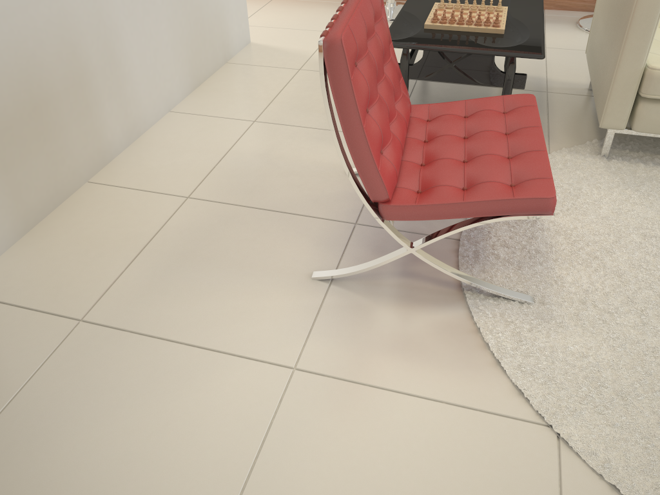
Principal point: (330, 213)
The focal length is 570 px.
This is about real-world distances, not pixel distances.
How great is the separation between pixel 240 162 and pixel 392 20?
6.89 feet

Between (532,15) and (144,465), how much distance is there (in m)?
2.55

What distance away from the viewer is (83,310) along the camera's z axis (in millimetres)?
1796

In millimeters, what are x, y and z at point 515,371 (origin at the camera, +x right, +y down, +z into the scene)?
(508, 431, 1559)

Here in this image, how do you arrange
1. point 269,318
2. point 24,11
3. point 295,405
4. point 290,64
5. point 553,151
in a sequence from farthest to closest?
point 290,64
point 553,151
point 24,11
point 269,318
point 295,405

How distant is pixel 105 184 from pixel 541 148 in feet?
5.66

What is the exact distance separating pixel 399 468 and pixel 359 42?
1080mm

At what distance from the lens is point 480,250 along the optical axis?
1.97m

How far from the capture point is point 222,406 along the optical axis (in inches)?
59.0

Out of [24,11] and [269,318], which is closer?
[269,318]

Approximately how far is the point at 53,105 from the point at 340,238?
1.20 meters

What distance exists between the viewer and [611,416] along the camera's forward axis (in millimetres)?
1438

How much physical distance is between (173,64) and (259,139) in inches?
26.4

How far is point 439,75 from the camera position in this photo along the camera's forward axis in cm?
256

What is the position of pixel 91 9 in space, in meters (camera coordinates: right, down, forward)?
(-0.96, -0.82, 2.29)

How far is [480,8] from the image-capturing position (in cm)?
279

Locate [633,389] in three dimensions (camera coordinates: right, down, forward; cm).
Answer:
(80, 46, 150)

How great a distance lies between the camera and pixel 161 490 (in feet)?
4.33

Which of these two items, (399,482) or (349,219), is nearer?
(399,482)

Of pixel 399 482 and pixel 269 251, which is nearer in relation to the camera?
pixel 399 482

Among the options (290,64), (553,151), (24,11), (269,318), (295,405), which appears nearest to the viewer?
(295,405)

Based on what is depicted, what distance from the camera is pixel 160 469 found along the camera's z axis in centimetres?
136

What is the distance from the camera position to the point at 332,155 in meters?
2.55
